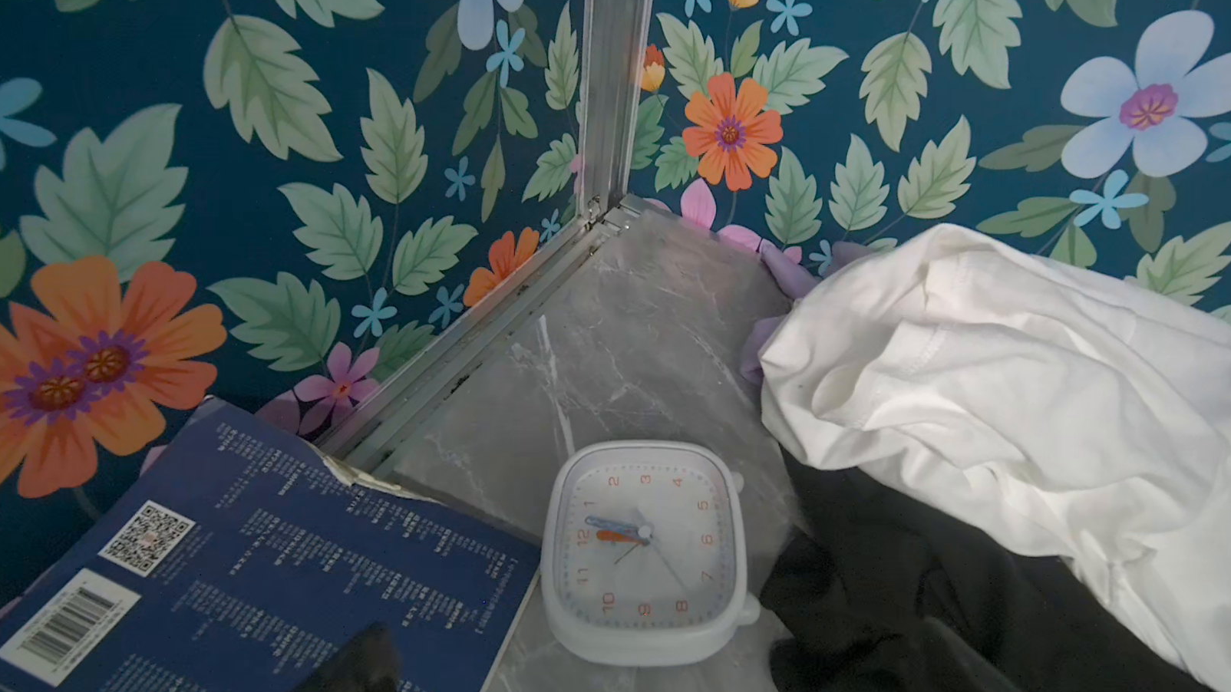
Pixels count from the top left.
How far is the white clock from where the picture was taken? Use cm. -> 22.3
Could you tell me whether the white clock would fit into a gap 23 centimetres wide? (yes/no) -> yes
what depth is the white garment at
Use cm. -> 23.4
